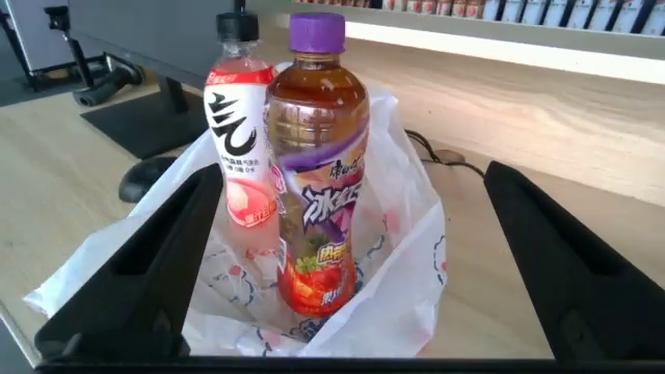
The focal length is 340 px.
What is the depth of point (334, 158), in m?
0.186
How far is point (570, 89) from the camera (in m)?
0.394
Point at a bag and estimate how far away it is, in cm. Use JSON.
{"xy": [241, 322], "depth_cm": 25.8}
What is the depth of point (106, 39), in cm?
62.5
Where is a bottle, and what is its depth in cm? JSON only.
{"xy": [317, 99], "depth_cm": 17.3}
